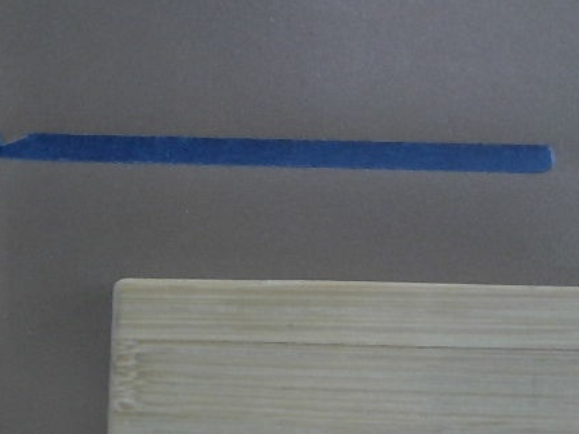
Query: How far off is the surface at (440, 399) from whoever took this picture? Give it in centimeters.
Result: roughly 19.9 centimeters
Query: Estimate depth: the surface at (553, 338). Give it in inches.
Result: roughly 7.9 inches
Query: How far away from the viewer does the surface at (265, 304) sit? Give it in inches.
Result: roughly 8.0 inches
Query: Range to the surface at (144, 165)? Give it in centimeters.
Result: roughly 22.4 centimeters
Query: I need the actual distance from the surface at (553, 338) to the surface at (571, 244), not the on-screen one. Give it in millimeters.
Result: roughly 38 millimeters
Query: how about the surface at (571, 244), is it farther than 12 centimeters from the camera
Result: yes
